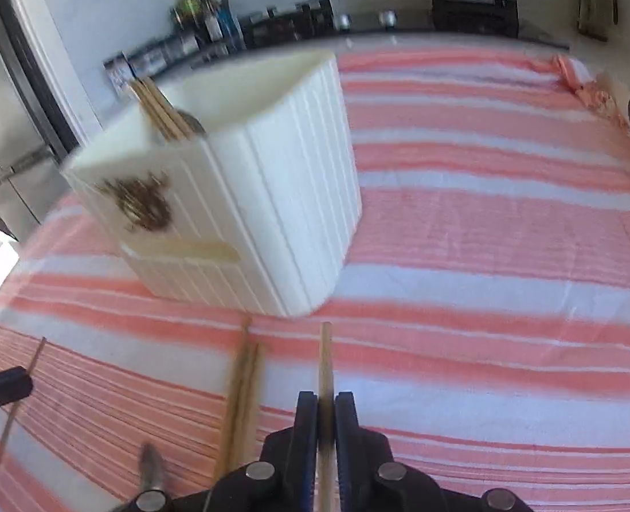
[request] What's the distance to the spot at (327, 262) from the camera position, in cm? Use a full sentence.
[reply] The camera sees the spot at (327, 262) at a depth of 20.4 centimeters.
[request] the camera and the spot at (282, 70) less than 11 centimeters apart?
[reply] No.
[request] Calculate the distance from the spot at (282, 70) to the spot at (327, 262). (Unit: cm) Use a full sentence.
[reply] The direct distance between the spot at (282, 70) and the spot at (327, 262) works out to 13.6 centimeters.
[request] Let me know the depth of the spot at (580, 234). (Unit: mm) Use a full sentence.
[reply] Measured from the camera, the spot at (580, 234) is 205 millimeters away.
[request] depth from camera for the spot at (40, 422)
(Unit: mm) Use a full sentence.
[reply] Seen from the camera, the spot at (40, 422) lies at a depth of 192 millimeters.
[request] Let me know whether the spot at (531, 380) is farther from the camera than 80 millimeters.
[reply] Yes.
